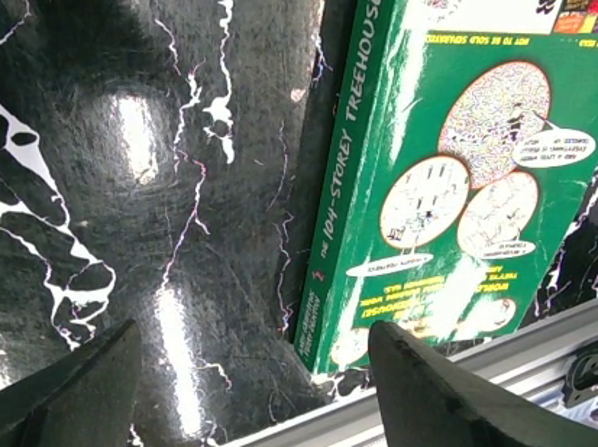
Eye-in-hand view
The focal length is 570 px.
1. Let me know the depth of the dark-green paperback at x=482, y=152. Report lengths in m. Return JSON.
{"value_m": 0.241}
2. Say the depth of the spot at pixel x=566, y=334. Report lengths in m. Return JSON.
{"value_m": 0.431}
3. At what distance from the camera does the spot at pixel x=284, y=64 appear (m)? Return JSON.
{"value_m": 0.206}
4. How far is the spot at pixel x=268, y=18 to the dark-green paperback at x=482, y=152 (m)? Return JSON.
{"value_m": 0.106}
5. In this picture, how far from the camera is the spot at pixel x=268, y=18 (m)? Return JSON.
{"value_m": 0.195}
